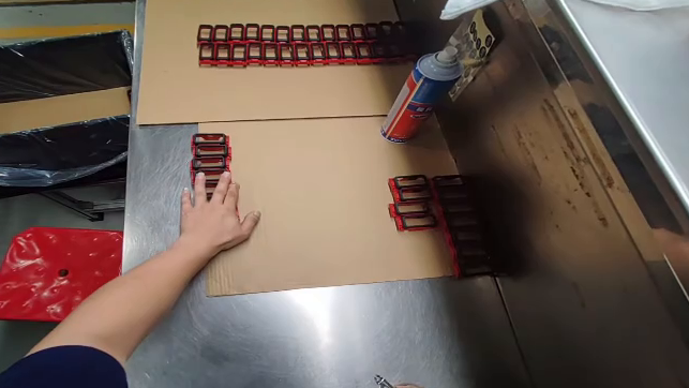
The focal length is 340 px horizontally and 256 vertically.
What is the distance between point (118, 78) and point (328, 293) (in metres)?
0.981

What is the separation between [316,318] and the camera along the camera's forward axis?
477 mm

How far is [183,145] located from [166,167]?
62 millimetres

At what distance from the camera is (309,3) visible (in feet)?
2.563

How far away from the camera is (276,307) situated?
47.8 centimetres

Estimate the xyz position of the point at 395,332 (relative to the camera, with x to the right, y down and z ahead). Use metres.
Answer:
(0.074, 0.272, 0.487)

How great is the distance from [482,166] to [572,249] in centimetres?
21.2

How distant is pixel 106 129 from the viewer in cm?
72.8

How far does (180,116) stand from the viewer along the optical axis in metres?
0.607

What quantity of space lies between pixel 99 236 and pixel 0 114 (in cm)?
54.6

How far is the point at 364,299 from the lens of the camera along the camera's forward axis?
1.649 ft

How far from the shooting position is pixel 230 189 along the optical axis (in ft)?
1.709

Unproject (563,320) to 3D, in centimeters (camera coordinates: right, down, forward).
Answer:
(25.6, 20.1, 42.2)

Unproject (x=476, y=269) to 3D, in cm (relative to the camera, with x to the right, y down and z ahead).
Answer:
(20.2, 15.8, 54.9)

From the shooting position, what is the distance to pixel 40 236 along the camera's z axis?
78.1cm

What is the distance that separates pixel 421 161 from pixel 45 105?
3.649 ft

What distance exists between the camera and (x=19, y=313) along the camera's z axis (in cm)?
69.3
